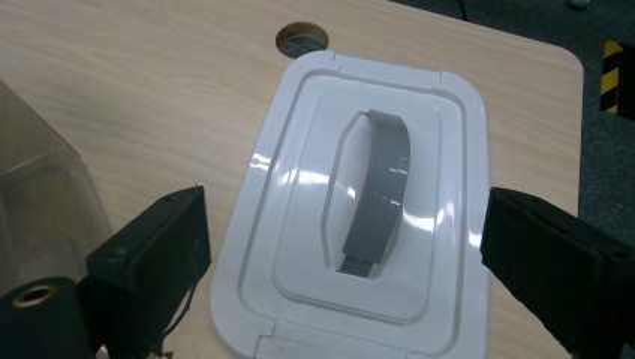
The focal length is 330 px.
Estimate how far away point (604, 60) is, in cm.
111.6
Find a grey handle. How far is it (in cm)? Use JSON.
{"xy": [379, 192], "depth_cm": 19.0}
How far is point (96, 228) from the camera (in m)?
0.223
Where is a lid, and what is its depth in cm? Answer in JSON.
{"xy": [300, 225], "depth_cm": 21.7}
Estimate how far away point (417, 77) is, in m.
0.272
